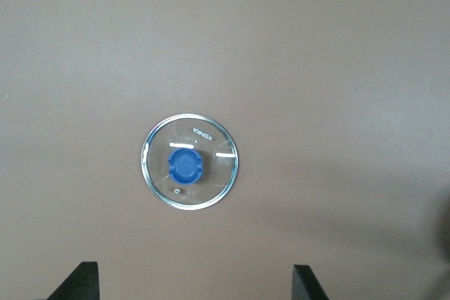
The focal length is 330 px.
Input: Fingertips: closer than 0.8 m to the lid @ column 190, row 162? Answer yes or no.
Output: Yes
